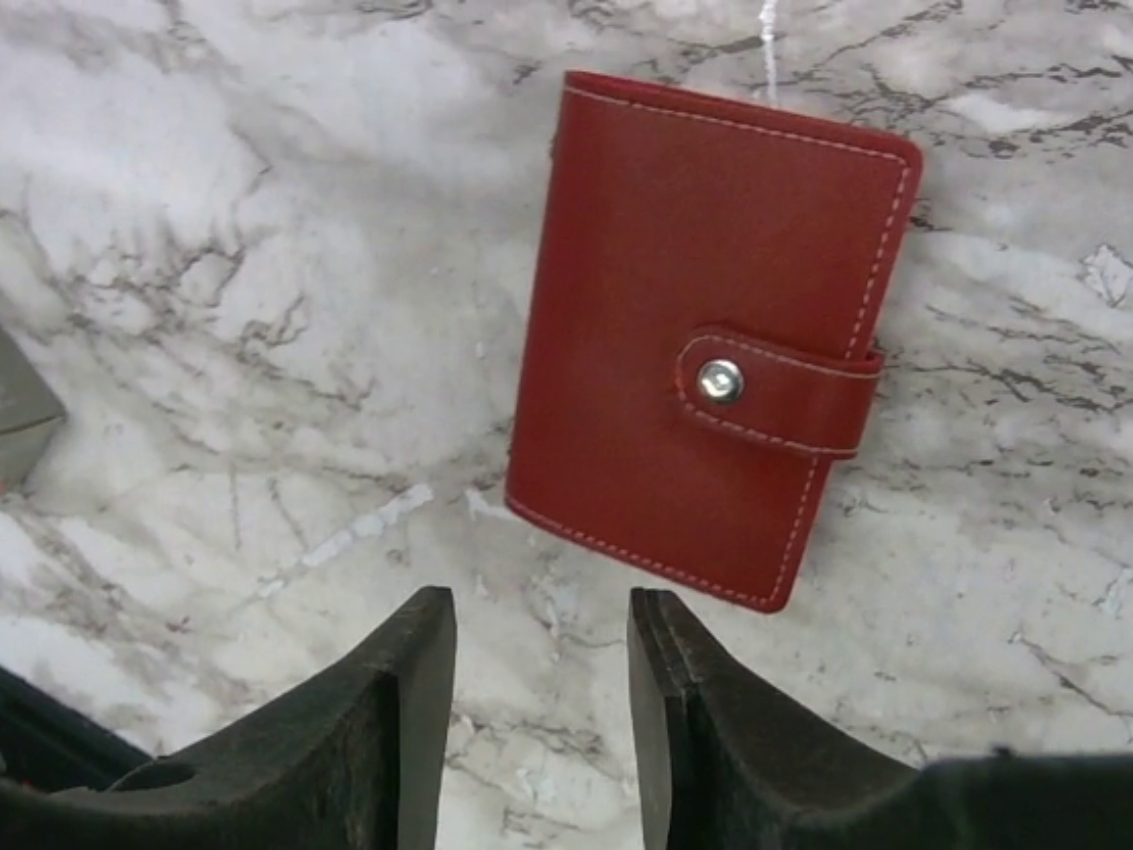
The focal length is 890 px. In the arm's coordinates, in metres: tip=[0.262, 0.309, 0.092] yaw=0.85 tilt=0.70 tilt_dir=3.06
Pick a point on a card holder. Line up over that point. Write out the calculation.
Card holder: at (731, 205)
Spot straight below the gripper: (673, 496)
Error right in the picture ≈ 0.012 m
Error up in the picture ≈ 0.064 m
Picture right, in the arm's axes = (cos(yaw), sin(yaw)) = (cos(0.85), sin(0.85)) = (0.660, 0.751)
Picture up, in the arm's axes = (-sin(yaw), cos(yaw)) = (-0.751, 0.660)
Move = error right × picture right + error up × picture up = 0.012 × (0.660, 0.751) + 0.064 × (-0.751, 0.660) = (-0.040, 0.051) m
Target = tip + move = (0.262, 0.309) + (-0.040, 0.051) = (0.222, 0.360) m
Distance to move = √((-0.040)² + 0.051²) = 0.065 m
Lined up already (within 0.02 m)? 0.065 ≥ 0.02, so no
